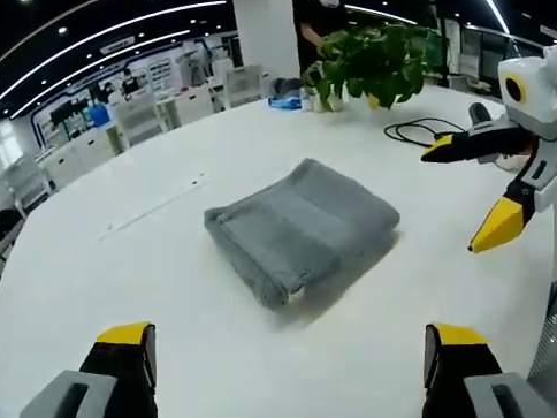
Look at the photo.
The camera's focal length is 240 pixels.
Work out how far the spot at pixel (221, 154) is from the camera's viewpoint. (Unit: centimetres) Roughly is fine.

About 59 cm from the camera.

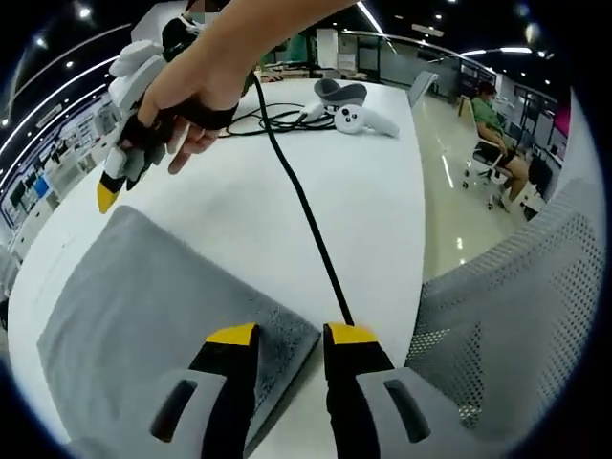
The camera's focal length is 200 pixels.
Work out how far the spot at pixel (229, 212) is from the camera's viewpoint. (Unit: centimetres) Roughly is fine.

About 23 cm from the camera.

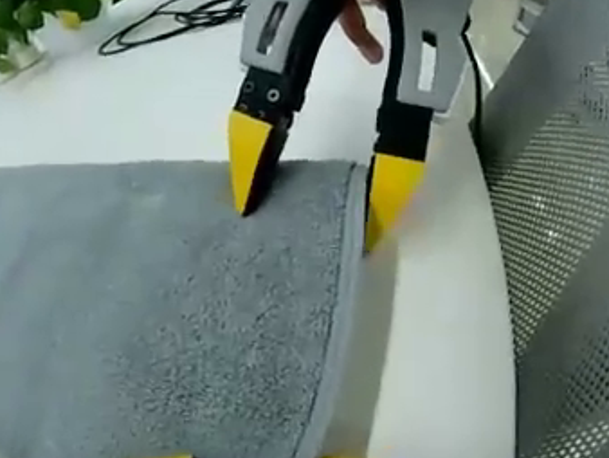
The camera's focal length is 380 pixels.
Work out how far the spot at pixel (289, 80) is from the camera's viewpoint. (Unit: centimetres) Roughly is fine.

About 16 cm from the camera.

